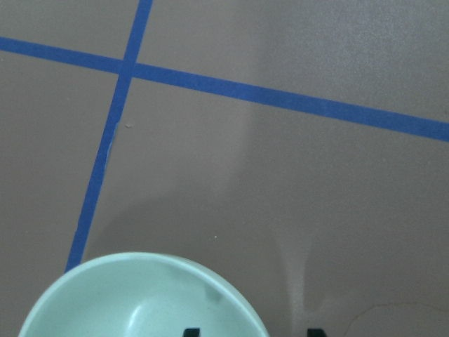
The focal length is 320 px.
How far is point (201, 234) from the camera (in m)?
0.199
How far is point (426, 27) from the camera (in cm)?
18.0
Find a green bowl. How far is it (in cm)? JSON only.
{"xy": [125, 294], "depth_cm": 18.7}
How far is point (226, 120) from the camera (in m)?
0.201
